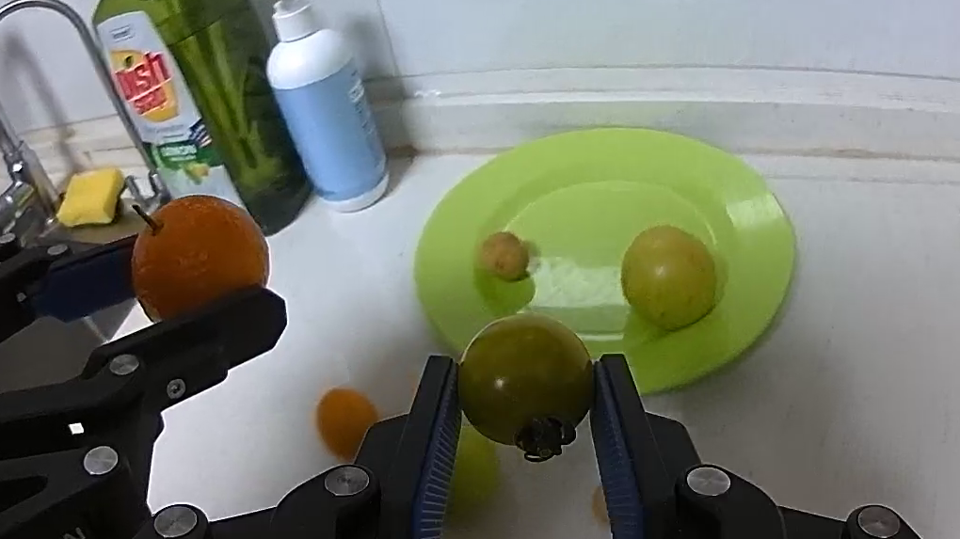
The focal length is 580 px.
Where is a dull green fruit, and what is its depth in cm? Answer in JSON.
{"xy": [665, 266], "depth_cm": 27.5}
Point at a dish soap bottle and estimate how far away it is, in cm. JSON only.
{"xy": [184, 41], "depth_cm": 31.4}
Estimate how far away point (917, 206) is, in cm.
33.8
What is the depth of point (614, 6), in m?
0.376
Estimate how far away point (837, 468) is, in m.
0.222
